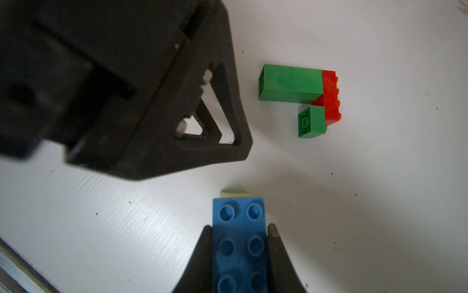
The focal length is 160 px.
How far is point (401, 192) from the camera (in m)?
0.24
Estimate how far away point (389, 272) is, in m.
0.21
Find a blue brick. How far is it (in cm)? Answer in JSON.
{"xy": [239, 227], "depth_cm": 8.6}
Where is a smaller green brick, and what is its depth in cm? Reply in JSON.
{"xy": [311, 119], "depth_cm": 20.1}
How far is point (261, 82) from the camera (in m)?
0.22
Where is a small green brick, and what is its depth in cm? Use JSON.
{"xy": [277, 76], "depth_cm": 20.9}
